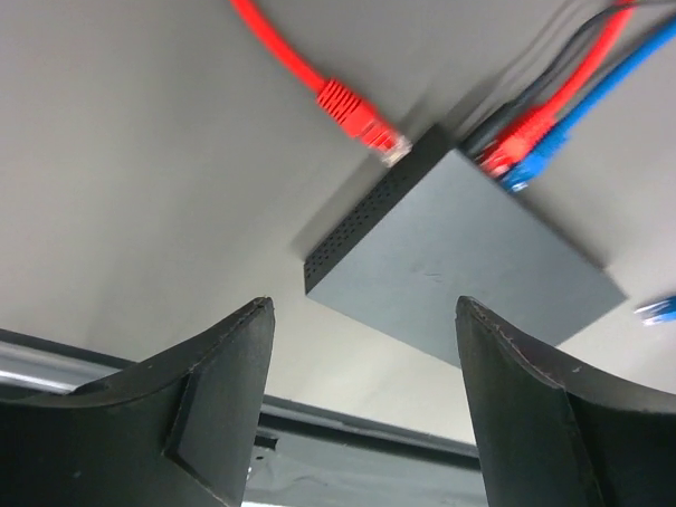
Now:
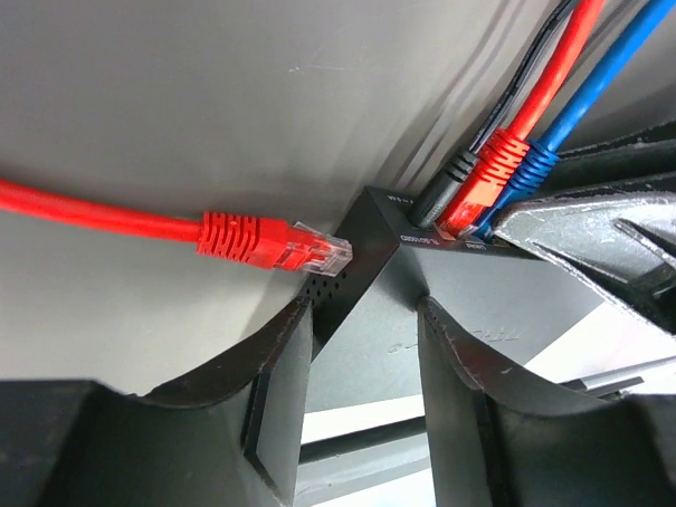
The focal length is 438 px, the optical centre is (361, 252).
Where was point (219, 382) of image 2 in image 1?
on the gripper
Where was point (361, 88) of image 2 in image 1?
[451, 49]
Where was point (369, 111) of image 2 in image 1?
[452, 67]
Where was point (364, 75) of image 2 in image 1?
[456, 40]
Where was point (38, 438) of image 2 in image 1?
on the gripper
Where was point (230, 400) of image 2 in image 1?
on the gripper
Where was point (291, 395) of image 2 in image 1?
on the gripper
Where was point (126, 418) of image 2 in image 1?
on the gripper
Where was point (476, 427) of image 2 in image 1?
on the gripper
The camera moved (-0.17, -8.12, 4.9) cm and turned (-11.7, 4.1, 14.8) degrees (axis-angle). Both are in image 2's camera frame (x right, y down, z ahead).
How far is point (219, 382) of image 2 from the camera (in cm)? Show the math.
Match in image 1: it moves with the camera, so can't triangulate
Estimated depth ~ 7.9 cm
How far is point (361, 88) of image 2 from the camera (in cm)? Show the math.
Match in image 1: (451, 49)
Lens distortion: small
Corrected for the turn = (451, 49) rotated by (11.7, -4.1, -14.8) degrees = (355, -85)
Parallax in y = -85 - 88 = -173 px
Pixels from centre = -85 - 252 = -337 px
Depth = (focal length * move down - pixels from centre * move ahead) / parallax = (438 * (-8.12) - (-337) * 4.9) / (-173) = (-3556.56 - (-1651.3)) / (-173) = -1905.26 / (-173) = 11.0 cm
